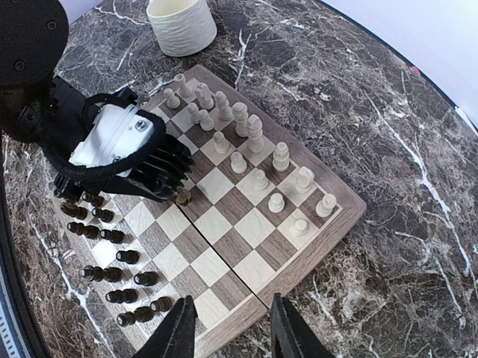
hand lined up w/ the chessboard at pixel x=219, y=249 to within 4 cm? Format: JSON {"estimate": false}
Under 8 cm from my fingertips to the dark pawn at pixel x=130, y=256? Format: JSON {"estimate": false}
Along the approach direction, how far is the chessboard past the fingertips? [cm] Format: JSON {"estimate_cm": 13.0}
